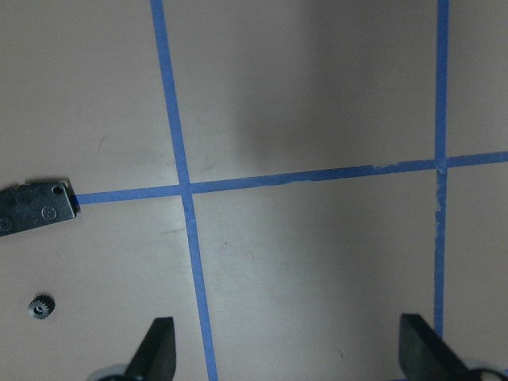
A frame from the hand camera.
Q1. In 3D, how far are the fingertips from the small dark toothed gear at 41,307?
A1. 30.9 centimetres

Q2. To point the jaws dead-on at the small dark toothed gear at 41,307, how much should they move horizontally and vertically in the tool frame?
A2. left: 22.7 centimetres, then down: 8.0 centimetres

